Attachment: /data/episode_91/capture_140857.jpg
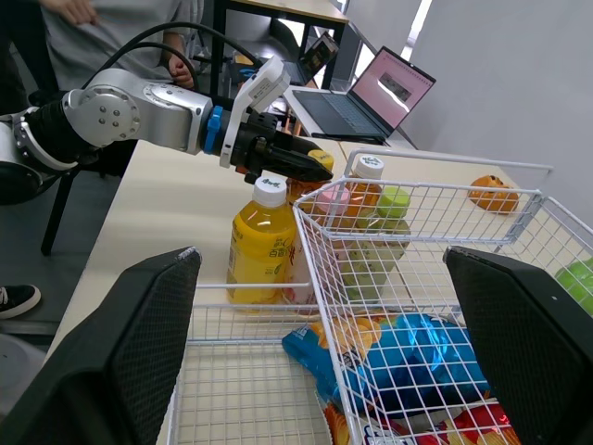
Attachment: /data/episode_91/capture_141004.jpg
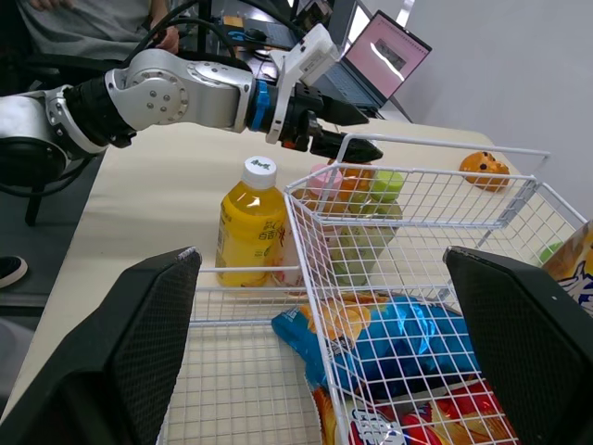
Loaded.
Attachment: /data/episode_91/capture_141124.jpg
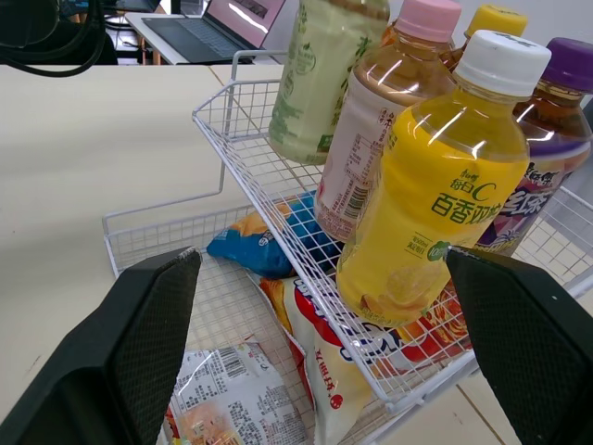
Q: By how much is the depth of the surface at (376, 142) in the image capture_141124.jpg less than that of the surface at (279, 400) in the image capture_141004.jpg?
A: 99 millimeters.
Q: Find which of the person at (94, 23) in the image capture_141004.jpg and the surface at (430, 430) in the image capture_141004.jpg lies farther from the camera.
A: The person at (94, 23) in the image capture_141004.jpg.
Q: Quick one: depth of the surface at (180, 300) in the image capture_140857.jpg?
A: Around 83 millimeters.
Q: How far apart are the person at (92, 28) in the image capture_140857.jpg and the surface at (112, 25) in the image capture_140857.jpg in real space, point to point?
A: Around 47 millimeters.
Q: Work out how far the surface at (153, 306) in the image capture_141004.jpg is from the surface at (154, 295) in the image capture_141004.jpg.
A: Around 2 millimeters.
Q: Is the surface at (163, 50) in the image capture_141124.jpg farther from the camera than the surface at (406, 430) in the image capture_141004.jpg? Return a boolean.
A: True
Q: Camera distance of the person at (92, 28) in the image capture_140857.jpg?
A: Around 899 millimeters.
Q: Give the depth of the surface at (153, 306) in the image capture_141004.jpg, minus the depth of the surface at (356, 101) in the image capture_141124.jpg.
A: -141 millimeters.
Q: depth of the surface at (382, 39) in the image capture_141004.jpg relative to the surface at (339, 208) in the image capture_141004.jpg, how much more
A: Around 694 millimeters.
